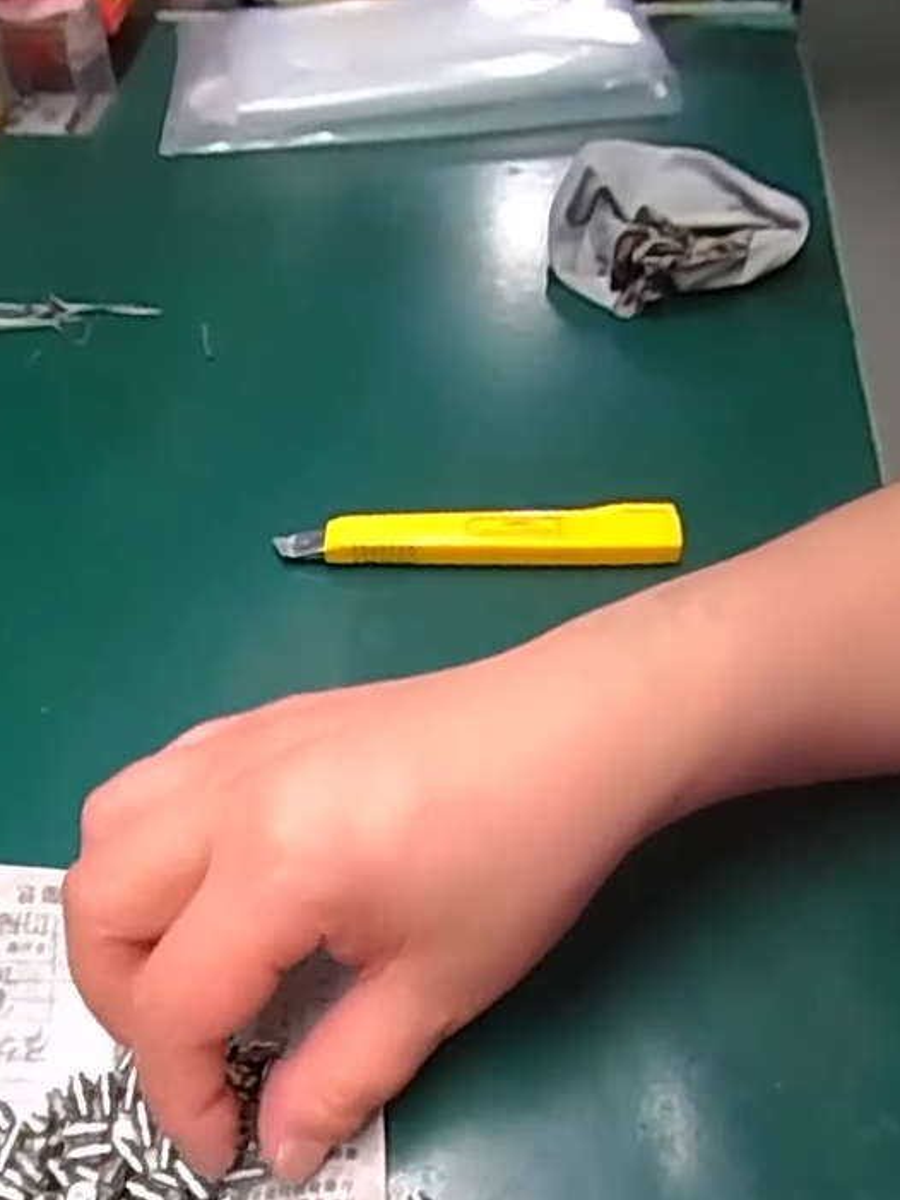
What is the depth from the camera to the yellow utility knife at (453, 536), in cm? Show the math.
Edge pixels: (274, 544), (683, 531)
Real size across the line of sight ≈ 13.4 cm
Size in the image = √((683 − 274)² + (544 − 531)²) = 409 px
Focal length ≈ 1090 px
Distance = focal length × real size ÷ size in the image = 1090 × 13.4 ÷ 409 = 35.7 cm
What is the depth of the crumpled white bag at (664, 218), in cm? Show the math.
Edge pixels: (548, 228), (810, 228)
Real size across the line of sight ≈ 11.1 cm
Size in the image = 810 − 548 = 262 px
Distance = focal length × real size ÷ size in the image = 1090 × 11.1 ÷ 262 = 46.2 cm
